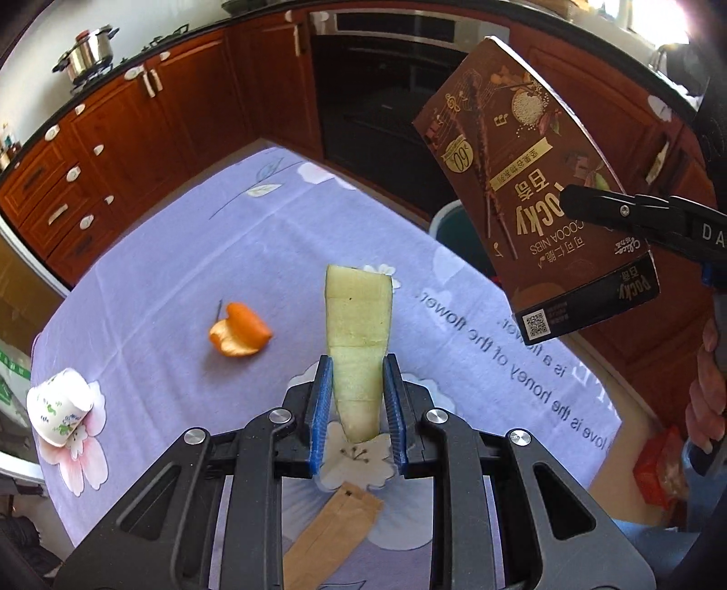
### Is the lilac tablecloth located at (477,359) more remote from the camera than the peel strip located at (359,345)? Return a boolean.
true

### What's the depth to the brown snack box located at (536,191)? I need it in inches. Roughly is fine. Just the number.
5

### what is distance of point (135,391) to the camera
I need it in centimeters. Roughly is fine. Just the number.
20

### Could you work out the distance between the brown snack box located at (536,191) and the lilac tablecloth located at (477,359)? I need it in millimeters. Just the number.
147

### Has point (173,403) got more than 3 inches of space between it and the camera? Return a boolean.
true

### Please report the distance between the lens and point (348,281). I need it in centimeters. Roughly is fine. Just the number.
13

